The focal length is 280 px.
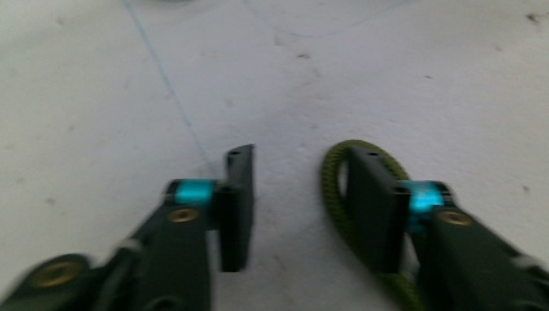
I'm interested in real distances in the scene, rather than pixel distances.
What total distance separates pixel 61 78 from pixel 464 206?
0.603 ft

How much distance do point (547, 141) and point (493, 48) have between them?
4.9 cm

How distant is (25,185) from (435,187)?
15.0 cm

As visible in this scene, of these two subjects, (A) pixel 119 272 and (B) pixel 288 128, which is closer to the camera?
(A) pixel 119 272

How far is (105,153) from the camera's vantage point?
11.8 centimetres

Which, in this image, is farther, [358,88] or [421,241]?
[358,88]

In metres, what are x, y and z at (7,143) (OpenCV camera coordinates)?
(-0.115, -0.005, 0.120)

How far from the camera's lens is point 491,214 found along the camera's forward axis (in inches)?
4.28

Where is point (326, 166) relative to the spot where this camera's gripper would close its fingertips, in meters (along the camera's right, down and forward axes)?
(0.012, -0.003, 0.001)

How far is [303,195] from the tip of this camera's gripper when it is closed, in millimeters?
9

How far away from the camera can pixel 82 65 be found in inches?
5.18

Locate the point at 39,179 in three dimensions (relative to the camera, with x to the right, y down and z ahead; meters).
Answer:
(-0.097, 0.010, 0.115)

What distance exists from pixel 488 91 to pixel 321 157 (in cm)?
8.3

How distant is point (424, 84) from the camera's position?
12.7 cm

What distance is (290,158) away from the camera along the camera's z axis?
0.117 m

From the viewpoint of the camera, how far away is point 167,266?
0.168 feet

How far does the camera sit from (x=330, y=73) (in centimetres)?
12.9

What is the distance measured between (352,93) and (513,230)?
0.269ft

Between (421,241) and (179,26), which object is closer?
(421,241)

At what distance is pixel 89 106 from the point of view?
0.410 ft

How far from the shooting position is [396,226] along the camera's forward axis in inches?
2.73

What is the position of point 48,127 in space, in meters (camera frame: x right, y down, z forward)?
(-0.099, -0.012, 0.122)

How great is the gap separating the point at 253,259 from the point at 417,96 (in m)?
0.099

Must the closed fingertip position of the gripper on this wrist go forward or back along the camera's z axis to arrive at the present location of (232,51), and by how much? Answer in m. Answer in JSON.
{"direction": "forward", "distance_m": 0.020}

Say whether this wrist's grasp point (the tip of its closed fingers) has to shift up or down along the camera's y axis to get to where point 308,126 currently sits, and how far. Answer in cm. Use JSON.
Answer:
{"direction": "up", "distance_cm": 2.0}
